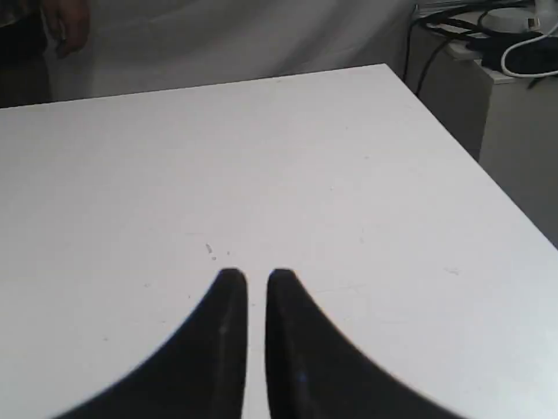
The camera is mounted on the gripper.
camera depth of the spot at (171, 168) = 0.510 m
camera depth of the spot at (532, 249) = 0.417 m
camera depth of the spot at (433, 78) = 1.274 m
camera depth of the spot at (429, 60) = 1.282 m
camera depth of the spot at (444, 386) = 0.318 m
